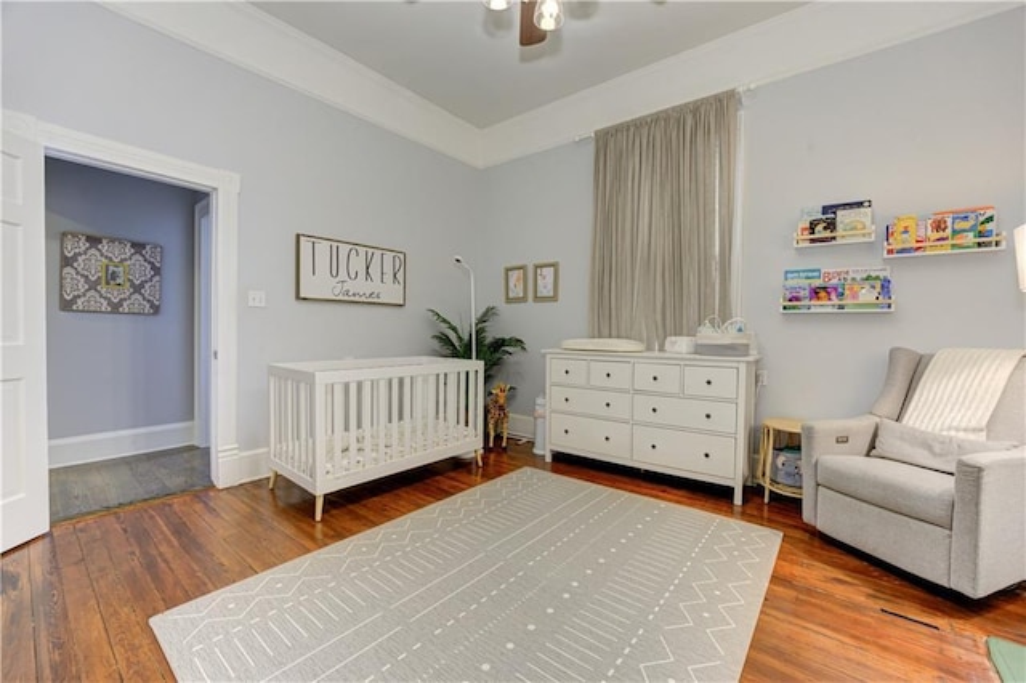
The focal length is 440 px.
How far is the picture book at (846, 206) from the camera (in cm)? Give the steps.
Opposite edges: (820, 211), (872, 203)
Real size ≈ 32.4 cm
Size in the image = sqrt((872 - 820)^2 + (211 - 203)^2) = 53 px
Depth = focal length * real size / size in the image = 440 * 32.4 / 53 = 269.0 cm
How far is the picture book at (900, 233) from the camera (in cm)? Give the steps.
Opposite edges: (902, 215), (902, 252)
Real size ≈ 21.0 cm
Size in the image = 252 - 215 = 37 px
Depth = focal length * real size / size in the image = 440 * 21.0 / 37 = 249.7 cm
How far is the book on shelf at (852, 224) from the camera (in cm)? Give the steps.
Opposite edges: (835, 224), (873, 224)
Real size ≈ 22.8 cm
Size in the image = 873 - 835 = 38 px
Depth = focal length * real size / size in the image = 440 * 22.8 / 38 = 264.0 cm
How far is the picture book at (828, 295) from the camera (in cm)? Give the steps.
Opposite edges: (808, 295), (843, 295)
Real size ≈ 21.9 cm
Size in the image = 843 - 808 = 35 px
Depth = focal length * real size / size in the image = 440 * 21.9 / 35 = 275.3 cm
